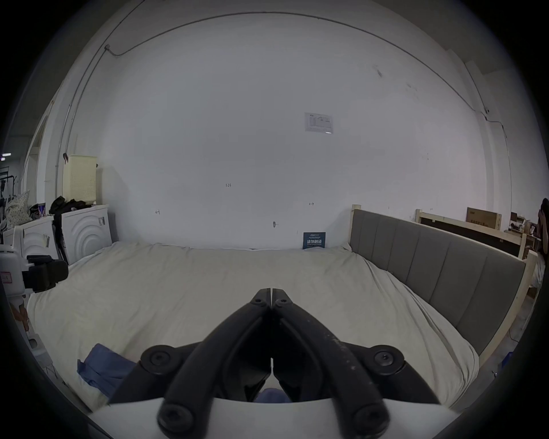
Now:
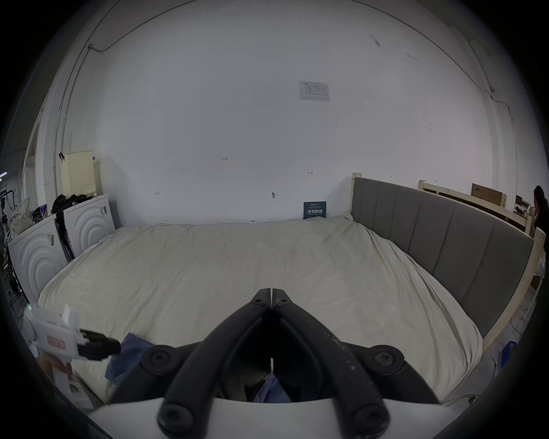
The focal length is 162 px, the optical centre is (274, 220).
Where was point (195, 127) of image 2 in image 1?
[201, 150]
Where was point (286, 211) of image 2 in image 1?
[285, 241]
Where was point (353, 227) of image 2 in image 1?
[352, 258]
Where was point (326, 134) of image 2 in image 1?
[328, 166]
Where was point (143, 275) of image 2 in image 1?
[142, 297]
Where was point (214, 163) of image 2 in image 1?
[217, 189]
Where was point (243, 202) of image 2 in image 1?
[244, 229]
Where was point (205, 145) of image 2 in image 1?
[210, 169]
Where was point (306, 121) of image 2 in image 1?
[309, 152]
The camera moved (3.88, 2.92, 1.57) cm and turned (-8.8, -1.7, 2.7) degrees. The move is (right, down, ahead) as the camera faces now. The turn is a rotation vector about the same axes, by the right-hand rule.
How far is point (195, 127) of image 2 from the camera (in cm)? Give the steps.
Same point in image 1: (201, 150)
Lens distortion: too large to triangulate
Depth ≈ 98.7 cm
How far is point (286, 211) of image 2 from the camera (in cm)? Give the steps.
Same point in image 1: (285, 241)
Lens distortion: small
Without the rotation = (285, 241) rotated by (8.8, 1.7, -2.7) degrees = (290, 215)
Disparity in x = 290 - 286 = 4 px, too small to triangulate
Depth ≈ 120.5 cm
